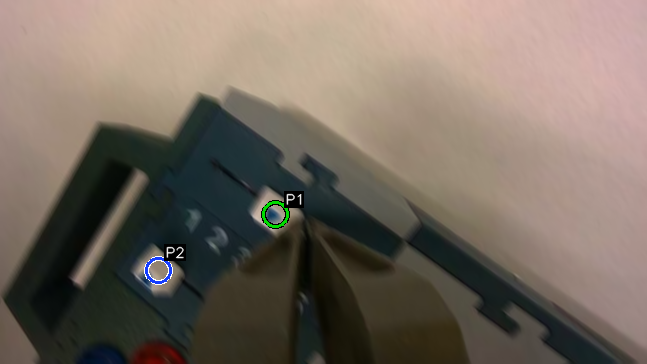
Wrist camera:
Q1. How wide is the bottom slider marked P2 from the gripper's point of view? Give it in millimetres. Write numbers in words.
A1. Twenty millimetres

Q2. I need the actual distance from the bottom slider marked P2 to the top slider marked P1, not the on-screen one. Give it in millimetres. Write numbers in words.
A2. Fifty-eight millimetres

